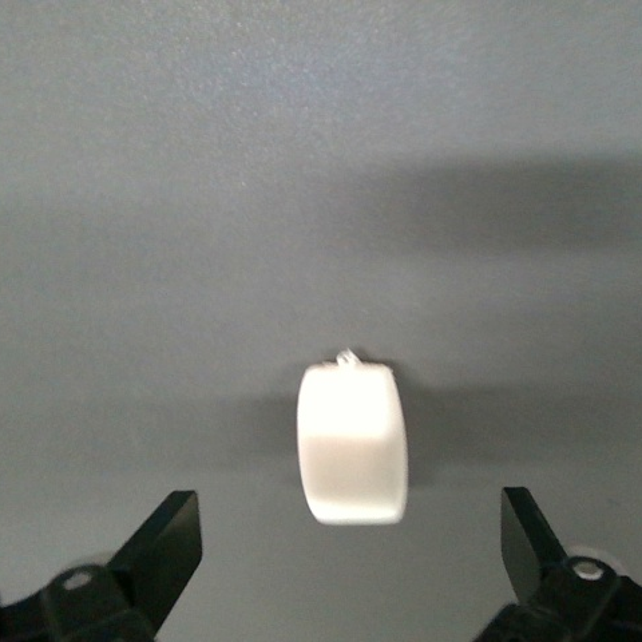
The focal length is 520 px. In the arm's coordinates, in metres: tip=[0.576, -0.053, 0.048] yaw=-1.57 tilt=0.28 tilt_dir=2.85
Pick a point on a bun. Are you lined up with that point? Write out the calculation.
Bun: at (352, 442)
Where the gripper would land: (363, 466)
Gap right in the image ≈ -0.004 m
Gap up in the image ≈ 0.009 m
Image right, in the arm's axes = (cos(yaw), sin(yaw)) = (cos(-1.57), sin(-1.57)) = (0.001, -1.000)
Image up, in the arm's axes = (-sin(yaw), cos(yaw)) = (1.000, 0.001)
Move = gap right × image right + gap up × image up = -0.004 × (0.001, -1.000) + 0.009 × (1.000, 0.001) = (0.009, 0.004) m
Goal = tip + move = (0.576, -0.053) + (0.009, 0.004) = (0.585, -0.049) m
Length of the move = √(0.009² + 0.004²) = 0.010 m
Lined up (within 0.02 m)? 0.010 < 0.02, so yes
